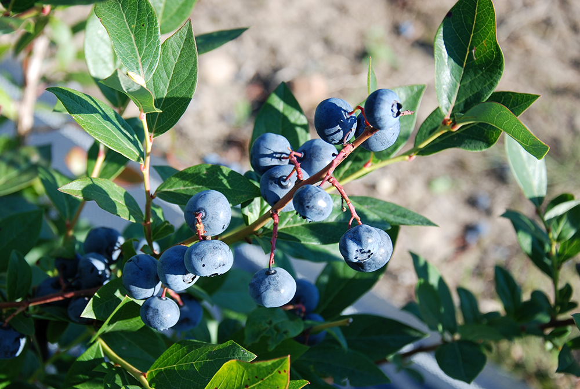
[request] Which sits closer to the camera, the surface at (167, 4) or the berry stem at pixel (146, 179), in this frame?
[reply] berry stem at pixel (146, 179)
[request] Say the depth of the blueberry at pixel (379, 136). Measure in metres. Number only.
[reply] 0.176
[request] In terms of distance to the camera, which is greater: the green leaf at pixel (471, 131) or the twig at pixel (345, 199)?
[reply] green leaf
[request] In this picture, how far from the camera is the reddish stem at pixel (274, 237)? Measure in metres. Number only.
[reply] 0.178
